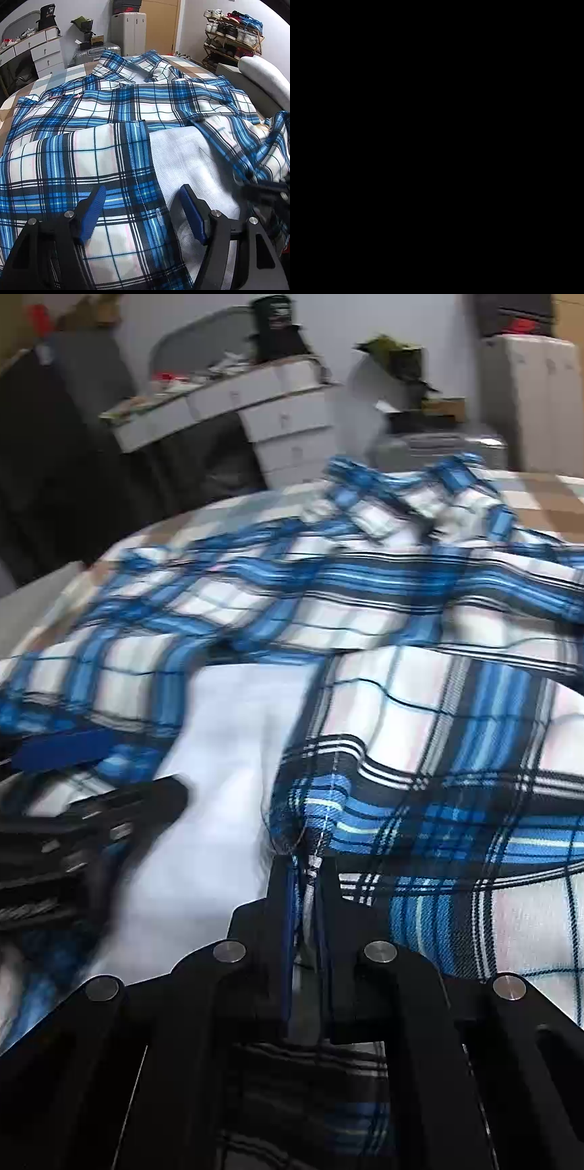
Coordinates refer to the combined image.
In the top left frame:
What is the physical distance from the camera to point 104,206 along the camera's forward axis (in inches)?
3.75

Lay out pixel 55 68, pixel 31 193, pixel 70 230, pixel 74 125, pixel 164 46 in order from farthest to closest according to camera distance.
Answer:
1. pixel 164 46
2. pixel 55 68
3. pixel 74 125
4. pixel 31 193
5. pixel 70 230

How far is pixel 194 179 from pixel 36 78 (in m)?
1.78

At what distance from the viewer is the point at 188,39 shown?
5.477 feet

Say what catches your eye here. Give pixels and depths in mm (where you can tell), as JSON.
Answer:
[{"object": "wooden shoe rack", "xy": [241, 43]}, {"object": "wooden door", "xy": [160, 24]}, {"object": "pale grey padded roll", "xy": [276, 85]}, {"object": "taller white suitcase", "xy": [129, 33]}, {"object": "silver hard-shell suitcase", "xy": [95, 52], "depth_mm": 1028}]

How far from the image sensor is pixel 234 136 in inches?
5.38

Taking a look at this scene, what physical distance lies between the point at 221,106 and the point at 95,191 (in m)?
0.21

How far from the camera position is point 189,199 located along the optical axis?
0.296 ft

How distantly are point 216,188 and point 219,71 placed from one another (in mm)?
433

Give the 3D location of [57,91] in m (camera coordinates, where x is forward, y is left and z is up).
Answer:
(0.244, 0.191, 0.121)

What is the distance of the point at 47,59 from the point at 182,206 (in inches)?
64.88

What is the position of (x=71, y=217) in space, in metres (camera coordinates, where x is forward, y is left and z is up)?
(0.066, 0.044, -0.043)

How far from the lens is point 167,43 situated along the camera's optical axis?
70.73 inches

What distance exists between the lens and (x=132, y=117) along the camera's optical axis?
191 millimetres

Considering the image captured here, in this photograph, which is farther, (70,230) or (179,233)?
(179,233)

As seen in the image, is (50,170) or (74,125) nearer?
(50,170)

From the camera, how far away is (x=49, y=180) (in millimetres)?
99

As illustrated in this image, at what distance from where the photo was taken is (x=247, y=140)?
0.449 feet
